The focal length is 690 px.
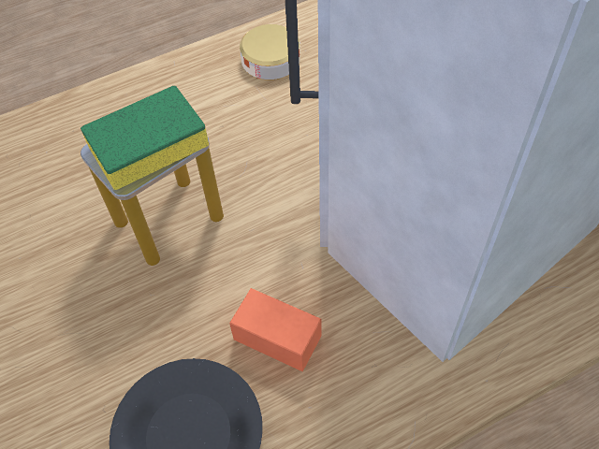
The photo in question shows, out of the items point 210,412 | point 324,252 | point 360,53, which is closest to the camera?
point 360,53

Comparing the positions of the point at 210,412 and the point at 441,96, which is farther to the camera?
the point at 210,412

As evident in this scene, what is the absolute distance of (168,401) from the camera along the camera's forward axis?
0.71m

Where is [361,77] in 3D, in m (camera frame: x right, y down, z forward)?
(0.049, -0.115, 0.538)

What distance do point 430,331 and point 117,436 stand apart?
1.089ft

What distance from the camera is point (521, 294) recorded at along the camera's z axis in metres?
0.77

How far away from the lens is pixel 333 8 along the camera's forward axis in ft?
1.69

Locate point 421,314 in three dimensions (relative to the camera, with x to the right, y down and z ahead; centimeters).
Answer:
(12.5, 9.2, 70.3)

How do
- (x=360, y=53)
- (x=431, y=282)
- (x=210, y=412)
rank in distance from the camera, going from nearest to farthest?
(x=360, y=53)
(x=431, y=282)
(x=210, y=412)

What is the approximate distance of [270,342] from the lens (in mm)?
704

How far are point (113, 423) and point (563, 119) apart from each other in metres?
0.51

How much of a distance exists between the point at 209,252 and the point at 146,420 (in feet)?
0.69

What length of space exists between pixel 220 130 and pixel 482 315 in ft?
1.41

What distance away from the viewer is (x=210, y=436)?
689 mm

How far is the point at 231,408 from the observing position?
2.298 ft

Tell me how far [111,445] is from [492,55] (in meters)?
0.51

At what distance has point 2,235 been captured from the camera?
2.748ft

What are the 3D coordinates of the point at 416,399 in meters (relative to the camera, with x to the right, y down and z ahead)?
(0.120, 0.181, 0.707)

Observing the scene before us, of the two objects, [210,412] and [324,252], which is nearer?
[210,412]

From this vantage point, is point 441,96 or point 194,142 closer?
point 441,96

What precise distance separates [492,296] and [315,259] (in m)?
0.22

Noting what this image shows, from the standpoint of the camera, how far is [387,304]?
2.489ft

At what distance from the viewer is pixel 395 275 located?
0.70 m
